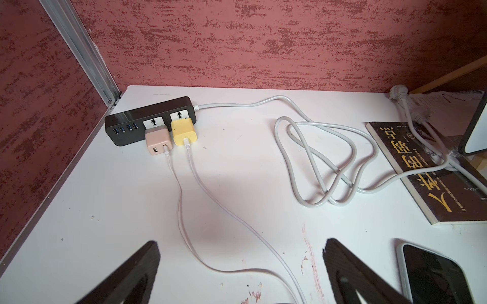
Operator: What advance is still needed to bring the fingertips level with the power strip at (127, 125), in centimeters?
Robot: 23.4 cm forward.
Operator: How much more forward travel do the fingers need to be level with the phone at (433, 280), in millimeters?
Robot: 60 mm along the approach axis.
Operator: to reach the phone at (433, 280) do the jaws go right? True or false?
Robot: true
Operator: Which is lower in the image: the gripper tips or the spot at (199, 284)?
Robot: The spot at (199, 284) is lower in the image.
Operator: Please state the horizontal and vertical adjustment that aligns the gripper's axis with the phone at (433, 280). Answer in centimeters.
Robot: Go 24.2 cm right and 14.5 cm down.
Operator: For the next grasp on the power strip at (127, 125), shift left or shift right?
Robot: For the power strip at (127, 125), it's left.
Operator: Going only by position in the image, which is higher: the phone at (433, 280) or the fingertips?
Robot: In the image, the fingertips appear higher than the phone at (433, 280).
